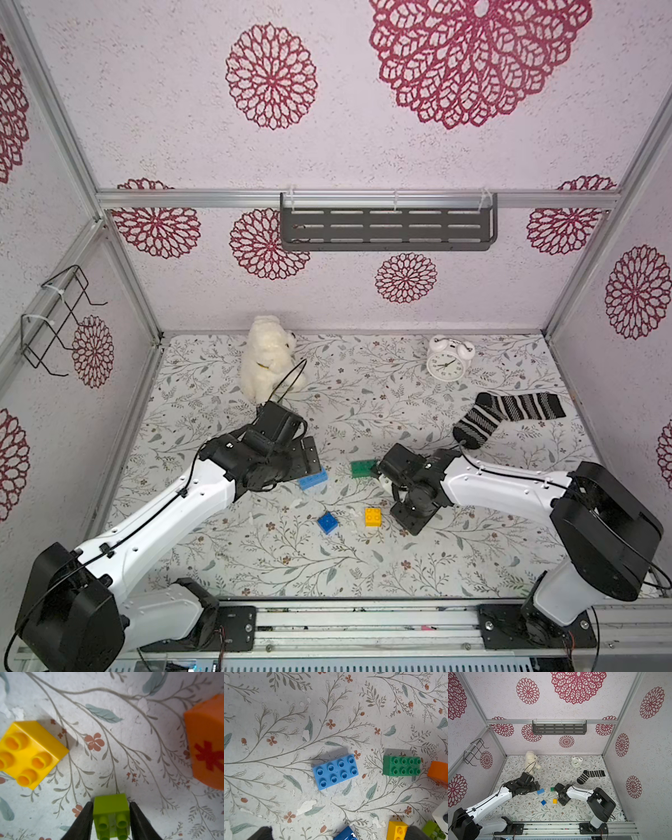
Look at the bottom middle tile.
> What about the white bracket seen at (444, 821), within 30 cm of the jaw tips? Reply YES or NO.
YES
